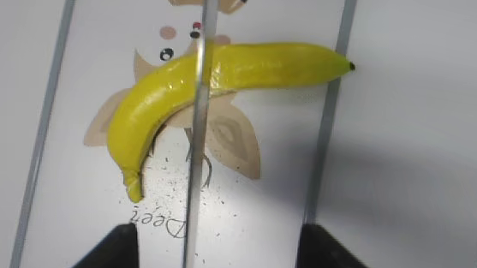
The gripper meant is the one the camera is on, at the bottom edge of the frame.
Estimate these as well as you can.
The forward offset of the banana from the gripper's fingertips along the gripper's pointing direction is 18.2 cm.
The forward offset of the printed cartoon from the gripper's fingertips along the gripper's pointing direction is 19.8 cm.
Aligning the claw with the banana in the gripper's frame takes 3.8 cm right and 2.4 cm up.
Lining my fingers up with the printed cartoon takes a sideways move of 1.3 cm right.
